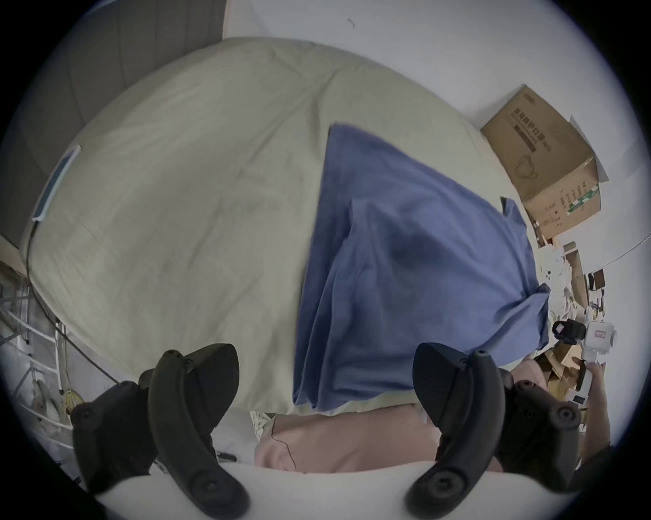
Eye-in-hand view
[INFO] camera range to pixel 265,96: 22 cm.
[INFO] depth to pixel 331,97: 27 cm.
[INFO] pixel 221,234 camera range: 16 cm.
[INFO] lens-to-pixel 258,110 distance: 21 cm.
[INFO] pixel 441,138 observed depth: 35 cm.
[INFO] nearer of pixel 262,282 and pixel 343,169: Pixel 262,282.
[INFO] distance from pixel 331,97 to pixel 262,282: 34 cm.
